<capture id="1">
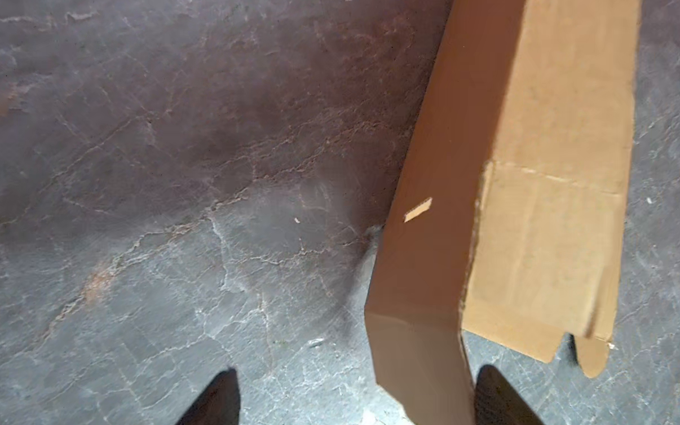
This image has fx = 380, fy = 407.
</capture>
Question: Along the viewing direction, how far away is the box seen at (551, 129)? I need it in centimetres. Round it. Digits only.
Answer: 12

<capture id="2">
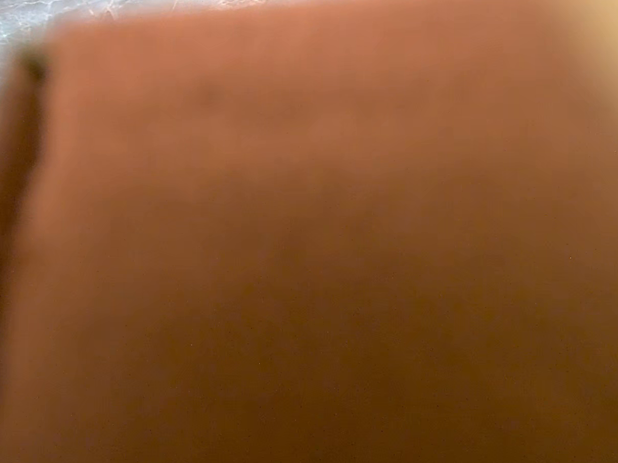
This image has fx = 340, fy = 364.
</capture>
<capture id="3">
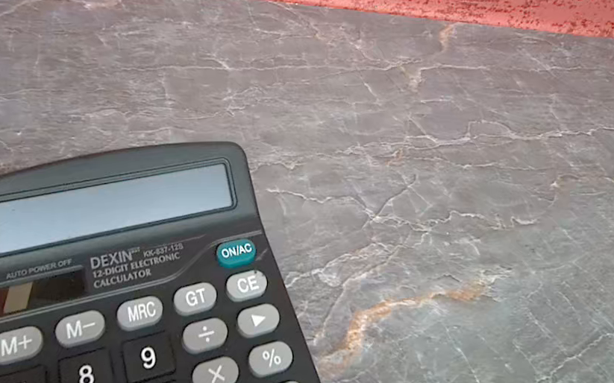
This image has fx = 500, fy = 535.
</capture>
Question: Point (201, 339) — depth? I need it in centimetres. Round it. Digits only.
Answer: 19

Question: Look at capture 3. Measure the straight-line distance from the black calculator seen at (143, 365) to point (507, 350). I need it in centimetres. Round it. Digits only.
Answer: 16

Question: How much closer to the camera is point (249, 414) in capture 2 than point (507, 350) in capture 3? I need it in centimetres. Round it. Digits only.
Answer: 11

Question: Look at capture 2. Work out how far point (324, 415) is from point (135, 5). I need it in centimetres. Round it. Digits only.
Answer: 23

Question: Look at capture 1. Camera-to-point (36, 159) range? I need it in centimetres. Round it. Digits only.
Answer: 20

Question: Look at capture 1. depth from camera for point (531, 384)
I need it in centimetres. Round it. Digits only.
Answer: 29

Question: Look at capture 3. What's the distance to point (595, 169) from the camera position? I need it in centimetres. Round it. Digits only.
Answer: 35

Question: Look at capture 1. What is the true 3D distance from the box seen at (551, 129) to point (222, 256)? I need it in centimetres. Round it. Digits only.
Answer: 18

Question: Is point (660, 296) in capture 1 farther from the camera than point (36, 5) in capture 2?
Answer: yes

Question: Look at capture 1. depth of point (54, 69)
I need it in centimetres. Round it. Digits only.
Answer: 21

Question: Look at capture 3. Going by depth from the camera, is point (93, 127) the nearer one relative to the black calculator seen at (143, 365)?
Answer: no

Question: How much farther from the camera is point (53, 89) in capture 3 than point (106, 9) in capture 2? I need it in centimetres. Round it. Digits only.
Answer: 10

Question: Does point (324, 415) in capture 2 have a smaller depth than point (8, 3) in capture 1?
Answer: yes

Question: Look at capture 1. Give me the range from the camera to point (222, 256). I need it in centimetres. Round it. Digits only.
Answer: 23

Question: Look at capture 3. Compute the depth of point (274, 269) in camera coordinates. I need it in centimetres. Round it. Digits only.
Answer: 22

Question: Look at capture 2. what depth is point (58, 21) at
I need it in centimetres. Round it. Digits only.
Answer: 19

